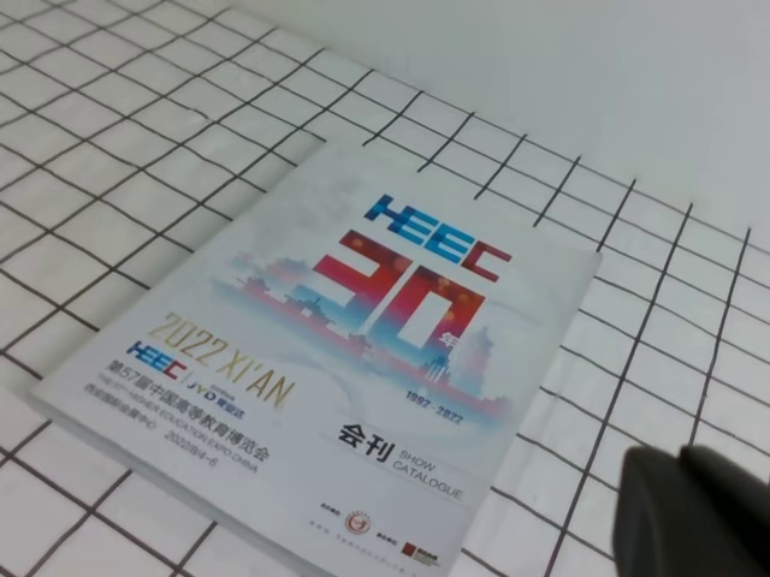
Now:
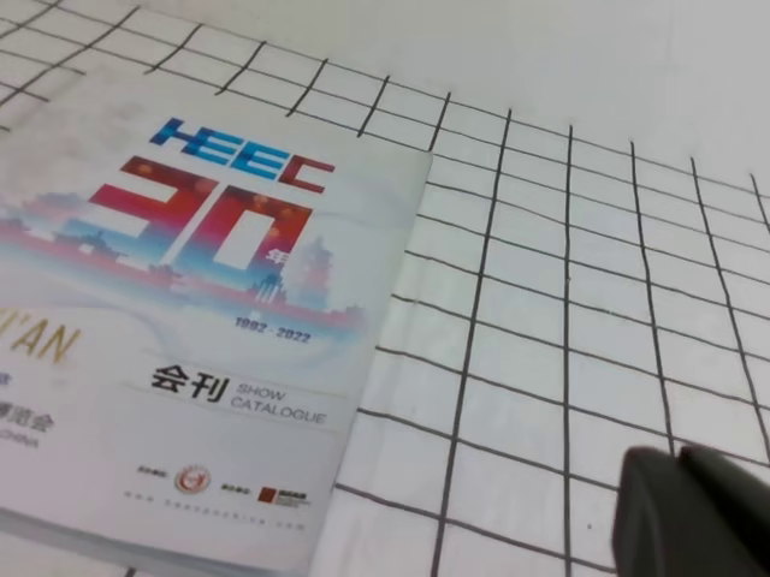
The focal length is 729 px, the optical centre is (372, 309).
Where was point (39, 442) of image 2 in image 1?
[257, 469]
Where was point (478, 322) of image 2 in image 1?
[609, 425]
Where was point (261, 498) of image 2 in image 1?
[404, 551]
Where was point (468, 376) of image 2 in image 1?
[588, 476]
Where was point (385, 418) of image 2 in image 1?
[510, 500]
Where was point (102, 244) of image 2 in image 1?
[318, 310]
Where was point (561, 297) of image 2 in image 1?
[693, 414]
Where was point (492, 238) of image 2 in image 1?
[642, 343]
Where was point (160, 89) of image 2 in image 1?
[379, 161]
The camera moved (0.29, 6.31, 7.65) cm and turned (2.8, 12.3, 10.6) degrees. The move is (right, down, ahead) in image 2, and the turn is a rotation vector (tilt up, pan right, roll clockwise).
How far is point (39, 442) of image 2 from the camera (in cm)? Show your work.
In image 1: (257, 469)
Lens distortion: small
With the camera's turn undone = (257, 469) rotated by (-2.8, -12.3, -10.6) degrees = (125, 552)
Shift in y = 552 - 442 = 110 px
Pixels from centre = 552 - 309 = 243 px
Depth = (focal length * move down - pixels from centre * move ahead) / shift = (729 * 6.31 - 243 * 7.65) / 110 = (4599.99 - 1858.95) / 110 = 2741.04 / 110 = 24.9 cm
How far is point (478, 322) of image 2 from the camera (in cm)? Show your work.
In image 1: (609, 425)
Lens distortion: small
With the camera's turn undone = (609, 425) rotated by (-2.8, -12.3, -10.6) degrees = (466, 426)
Shift in y = 426 - 322 = 104 px
Pixels from centre = 426 - 309 = 117 px
Depth = (focal length * move down - pixels from centre * move ahead) / shift = (729 * 6.31 - 117 * 7.65) / 104 = (4599.99 - 895.05) / 104 = 3704.94 / 104 = 35.6 cm
